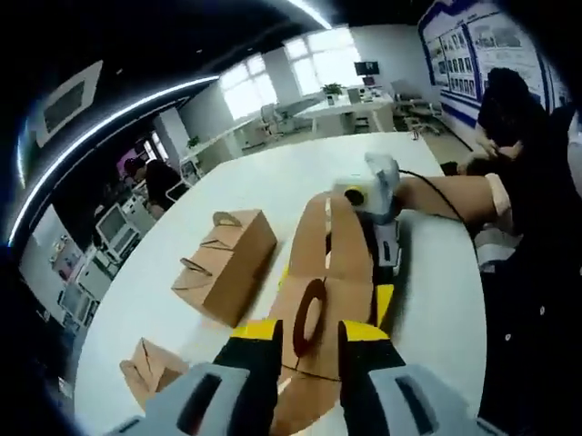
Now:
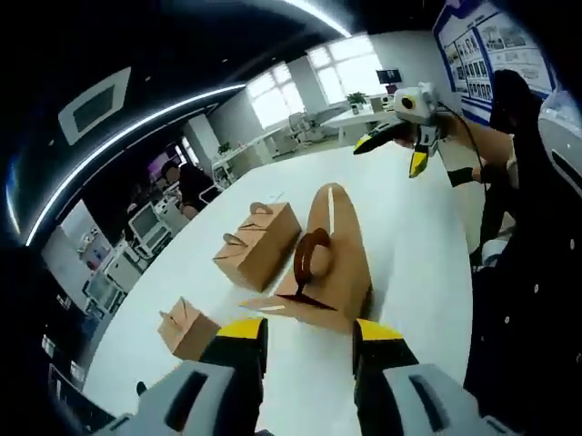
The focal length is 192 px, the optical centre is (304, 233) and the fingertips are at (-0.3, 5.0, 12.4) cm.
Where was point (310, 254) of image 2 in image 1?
[304, 315]
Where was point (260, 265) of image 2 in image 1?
[230, 295]
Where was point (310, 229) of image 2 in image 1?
[299, 270]
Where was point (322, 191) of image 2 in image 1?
[313, 207]
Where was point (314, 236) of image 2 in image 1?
[309, 291]
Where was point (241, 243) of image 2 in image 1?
[204, 271]
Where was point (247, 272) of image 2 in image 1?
[215, 307]
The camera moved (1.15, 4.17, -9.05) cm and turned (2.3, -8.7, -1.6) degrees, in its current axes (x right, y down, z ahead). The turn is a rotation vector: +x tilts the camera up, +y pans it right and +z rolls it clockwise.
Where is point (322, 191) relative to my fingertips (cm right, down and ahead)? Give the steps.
Match in image 1: (313, 207)
Lens distortion: small
With the camera's turn undone = (313, 207) rotated by (-2.3, 8.7, 1.6) degrees = (343, 215)
Shift in y = 215 − 191 = 24 px
Pixels from centre = 215 − 233 = -18 px
Depth = (focal length × move down − pixels from centre × move ahead) / shift = (192 × 4.17 − (-18) × (-9.05)) / 24 = (800.64 − 162.9) / 24 = 637.74 / 24 = 26.6 cm
Right of the camera ≈ 2.5 cm
Down from the camera ≈ -6.0 cm
Offset = (right, down, depth) − fingertips = (2.5, -6.0, 26.6) − (-0.3, 5.0, 12.4) = (2.8, -11.0, 14.2) cm
If I closed now, would that point be between the fingertips? no
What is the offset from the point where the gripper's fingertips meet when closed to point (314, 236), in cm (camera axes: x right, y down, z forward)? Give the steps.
Match in image 1: (309, 291)
Lens distortion: small
With the camera's turn undone = (309, 291) rotated by (-2.3, 8.7, 1.6) degrees = (337, 301)
Shift in y = 301 − 236 = 65 px
Pixels from centre = 301 − 233 = 68 px
Depth = (focal length × move down − pixels from centre × move ahead) / shift = (192 × 4.17 − 68 × (-9.05)) / 65 = (800.64 − (-615.4)) / 65 = 1416.04 / 65 = 21.8 cm
Right of the camera = (x − centre x) × depth / focal length = (314 − 304) × 21.8 / 192 = 1.1 cm
Down from the camera = (y − centre y) × depth / focal length = (236 − 233) × 21.8 / 192 = 0.3 cm
Offset = (right, down, depth) − fingertips = (1.1, 0.3, 21.8) − (-0.3, 5.0, 12.4) = (1.4, -4.7, 9.4) cm
If I closed now, would that point be between the fingertips? no
